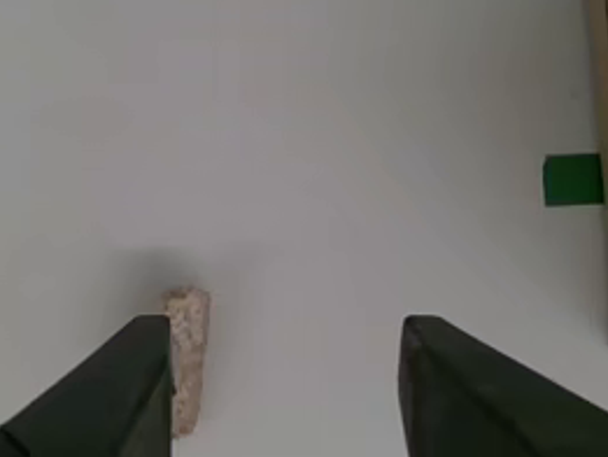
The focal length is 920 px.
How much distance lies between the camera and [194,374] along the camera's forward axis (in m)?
0.40

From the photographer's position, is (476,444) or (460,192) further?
(460,192)

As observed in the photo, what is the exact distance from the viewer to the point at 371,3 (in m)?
0.46

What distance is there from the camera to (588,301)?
46.2 centimetres

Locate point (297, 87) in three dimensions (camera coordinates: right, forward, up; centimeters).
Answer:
(-0.4, 44.4, 6.8)

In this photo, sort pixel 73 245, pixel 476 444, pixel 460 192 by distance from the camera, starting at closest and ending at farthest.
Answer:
1. pixel 476 444
2. pixel 73 245
3. pixel 460 192

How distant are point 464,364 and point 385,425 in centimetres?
35.7

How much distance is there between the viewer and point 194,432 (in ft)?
1.39

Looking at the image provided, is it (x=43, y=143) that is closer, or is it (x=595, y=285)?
(x=43, y=143)

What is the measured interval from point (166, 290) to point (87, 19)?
0.14m

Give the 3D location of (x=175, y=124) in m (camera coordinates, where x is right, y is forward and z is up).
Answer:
(-0.061, 0.432, 0.049)

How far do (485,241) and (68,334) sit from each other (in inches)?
8.05

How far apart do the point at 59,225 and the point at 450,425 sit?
0.35 meters

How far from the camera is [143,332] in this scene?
0.10m

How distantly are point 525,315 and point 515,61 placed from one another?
4.93 inches

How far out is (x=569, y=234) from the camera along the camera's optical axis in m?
0.46

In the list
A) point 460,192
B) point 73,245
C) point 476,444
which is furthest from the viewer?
point 460,192

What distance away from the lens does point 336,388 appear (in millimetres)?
436

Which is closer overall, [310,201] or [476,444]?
[476,444]

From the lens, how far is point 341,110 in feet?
1.47

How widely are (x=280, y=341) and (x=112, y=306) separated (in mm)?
80

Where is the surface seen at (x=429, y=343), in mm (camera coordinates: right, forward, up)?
(13, 98, -12)

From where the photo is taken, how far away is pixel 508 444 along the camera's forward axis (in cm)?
7.8
